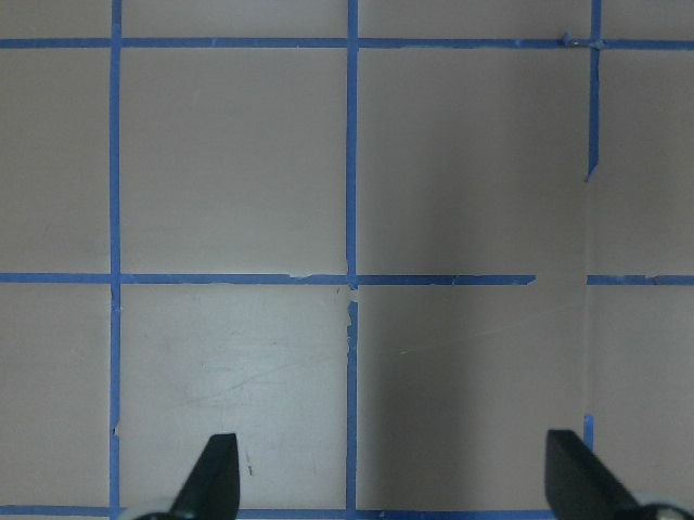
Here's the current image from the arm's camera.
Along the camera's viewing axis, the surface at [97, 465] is 511 mm out.
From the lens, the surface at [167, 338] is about 510 mm away.
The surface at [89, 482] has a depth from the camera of 512 mm.
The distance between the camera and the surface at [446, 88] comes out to 507 mm.
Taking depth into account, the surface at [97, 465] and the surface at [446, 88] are 522 mm apart.
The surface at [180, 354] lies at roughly 510 mm from the camera.
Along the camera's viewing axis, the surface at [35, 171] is 509 mm out.
